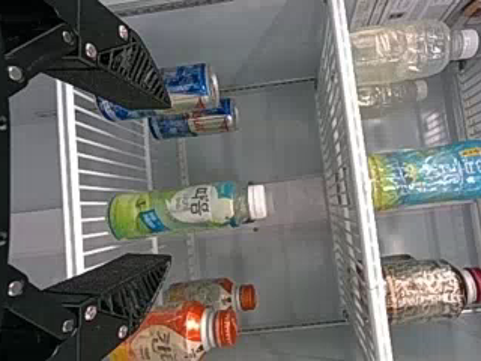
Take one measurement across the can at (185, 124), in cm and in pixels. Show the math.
Real size ~ 13.5 cm
Edge pixels: (152, 133), (237, 112)
Apparent size = sqrt((237 - 152)**2 + (133 - 112)**2) = 88 px
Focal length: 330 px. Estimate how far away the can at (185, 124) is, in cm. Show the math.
Depth = focal length * real size / apparent size = 330 * 13.5 / 88 = 50.6 cm
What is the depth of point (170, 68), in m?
0.375
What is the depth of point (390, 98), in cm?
48.1
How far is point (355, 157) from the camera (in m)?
0.299
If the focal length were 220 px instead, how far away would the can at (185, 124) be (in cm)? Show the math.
Depth = focal length * real size / apparent size = 220 * 13.5 / 88 = 33.8 cm
